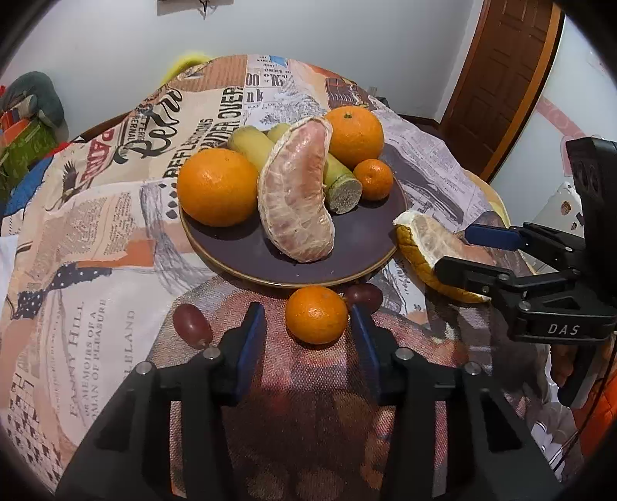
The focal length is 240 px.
measured depth of the small tangerine located at (316, 314) ... 114 mm
straight-line distance the spot at (202, 384) to the small tangerine located at (316, 314) ... 67 mm
the peeled pomelo segment located at (299, 193) depth ... 148 mm
the plate located at (239, 247) distance to camera ... 161 mm
farther from camera (the spot at (202, 384) vs the spot at (274, 378)) ... the spot at (274, 378)
nearest to cam (the spot at (395, 63)|the spot at (123, 251)) ... the spot at (123, 251)
depth of the spot at (298, 252) ... 153 mm
